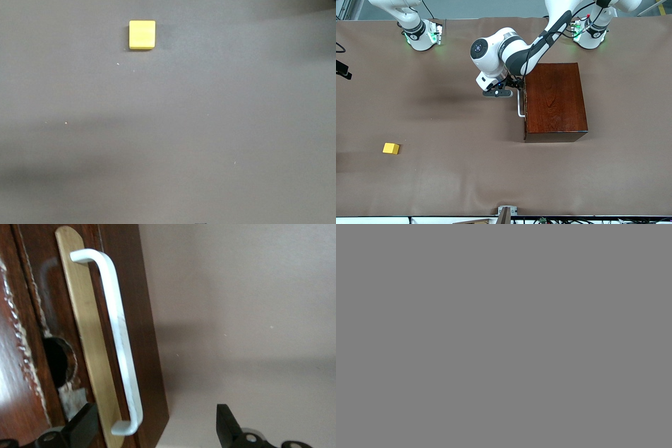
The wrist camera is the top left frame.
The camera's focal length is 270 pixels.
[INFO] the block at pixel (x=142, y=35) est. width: 0.05 m
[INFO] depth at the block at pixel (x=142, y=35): 0.53 m
